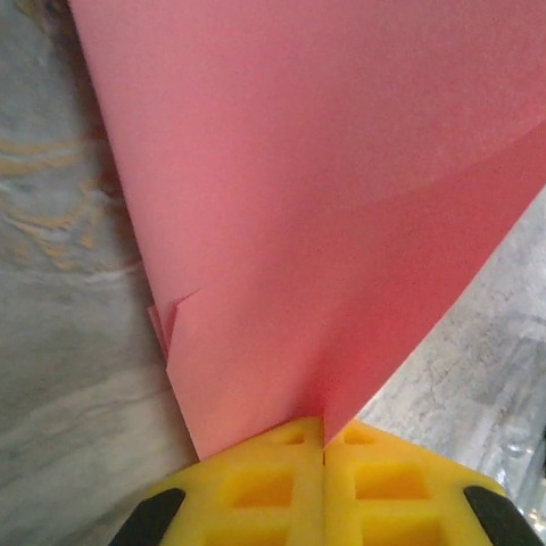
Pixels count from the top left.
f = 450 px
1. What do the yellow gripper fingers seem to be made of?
Plastic or rubber
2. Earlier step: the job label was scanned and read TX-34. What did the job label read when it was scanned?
The job label read TX-34.
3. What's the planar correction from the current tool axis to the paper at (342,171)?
Right 0.4 centimetres, up 5.4 centimetres.
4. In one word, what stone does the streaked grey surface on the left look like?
Marble
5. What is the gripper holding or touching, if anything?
The gripper is holding the tip of a folded pinkish-red sheet of paper.
